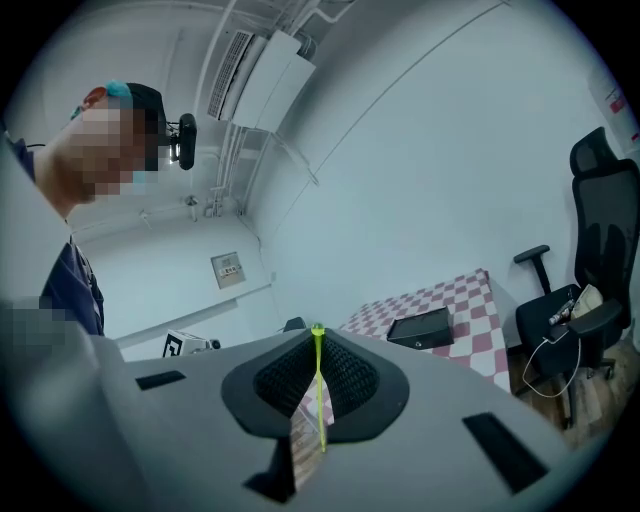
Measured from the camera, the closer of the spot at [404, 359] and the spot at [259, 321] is the spot at [404, 359].
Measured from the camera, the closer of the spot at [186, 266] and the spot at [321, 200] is the spot at [321, 200].
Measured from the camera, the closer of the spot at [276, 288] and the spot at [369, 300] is the spot at [369, 300].
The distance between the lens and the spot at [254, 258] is 2.6 m.
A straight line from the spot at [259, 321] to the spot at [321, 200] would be 2.1 m long.
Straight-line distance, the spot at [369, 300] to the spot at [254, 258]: 2.1 m.
